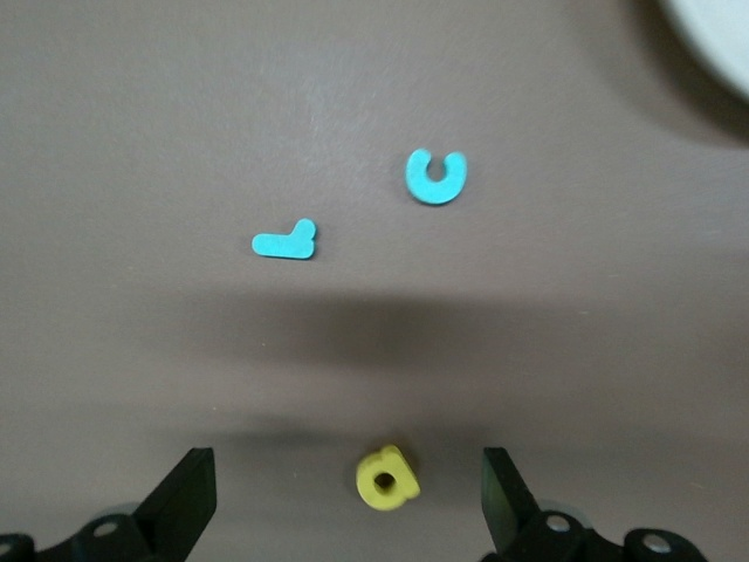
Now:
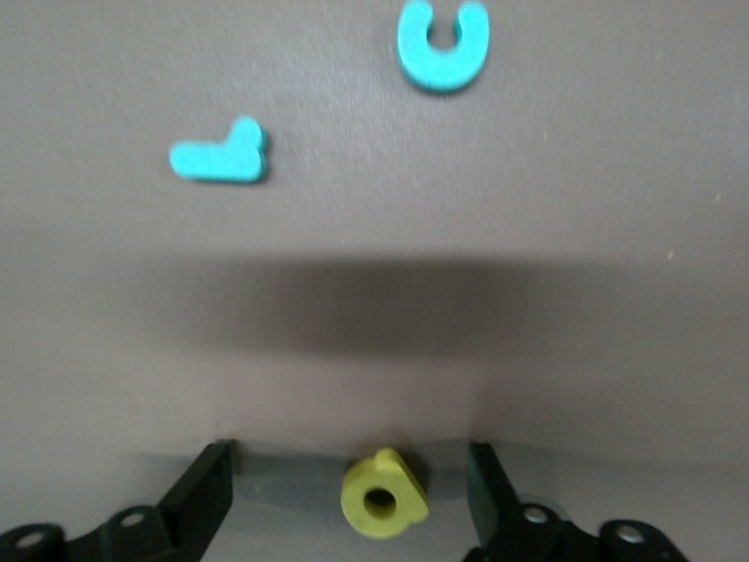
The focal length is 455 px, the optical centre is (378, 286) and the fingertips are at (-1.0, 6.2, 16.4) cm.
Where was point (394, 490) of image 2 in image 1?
[395, 474]
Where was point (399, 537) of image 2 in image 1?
[398, 510]
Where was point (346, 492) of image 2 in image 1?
[361, 475]
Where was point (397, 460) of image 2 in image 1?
[397, 452]
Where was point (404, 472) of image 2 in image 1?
[402, 461]
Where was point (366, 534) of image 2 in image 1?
[373, 506]
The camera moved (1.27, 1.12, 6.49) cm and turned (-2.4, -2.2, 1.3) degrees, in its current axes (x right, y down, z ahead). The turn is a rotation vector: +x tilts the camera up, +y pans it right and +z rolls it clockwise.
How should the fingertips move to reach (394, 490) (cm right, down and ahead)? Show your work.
In image 1: (395, 474)
Lens distortion: small
Without the rotation = (395, 474) rotated by (2.4, 2.2, -1.3) degrees = (416, 452)
Parallax in y = 452 - 490 = -38 px
Pixels from centre = 452 - 286 = 166 px
Depth = (focal length * move down - pixels from centre * move ahead) / parallax = (455 * 1.12 - 166 * 6.49) / (-38) = (509.6 - 1077.34) / (-38) = -567.74 / (-38) = 14.9 cm
Right of the camera = (x - centre x) * depth / focal length = (394 - 378) * 14.9 / 455 = 0.5 cm
Down from the camera = (y - centre y) * depth / focal length = (490 - 286) * 14.9 / 455 = 6.7 cm
Offset = (right, down, depth) - fingertips = (0.5, 6.7, 14.9) - (-1.0, 6.2, 16.4) = (1.5, 0.5, -1.5) cm
Would the fingertips close on that exact spot? yes
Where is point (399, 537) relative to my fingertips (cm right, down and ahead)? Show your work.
In image 1: (398, 510)
Lens distortion: small
Without the rotation = (398, 510) rotated by (2.4, 2.2, -1.3) degrees = (420, 487)
Parallax in y = 487 - 537 = -50 px
Pixels from centre = 487 - 286 = 201 px
Depth = (focal length * move down - pixels from centre * move ahead) / parallax = (455 * 1.12 - 201 * 6.49) / (-50) = (509.6 - 1304.49) / (-50) = -794.89 / (-50) = 15.9 cm
Right of the camera = (x - centre x) * depth / focal length = (399 - 378) * 15.9 / 455 = 0.7 cm
Down from the camera = (y - centre y) * depth / focal length = (537 - 286) * 15.9 / 455 = 8.8 cm
Offset = (right, down, depth) - fingertips = (0.7, 8.8, 15.9) - (-1.0, 6.2, 16.4) = (1.7, 2.6, -0.5) cm
Would the fingertips close on that exact spot? no
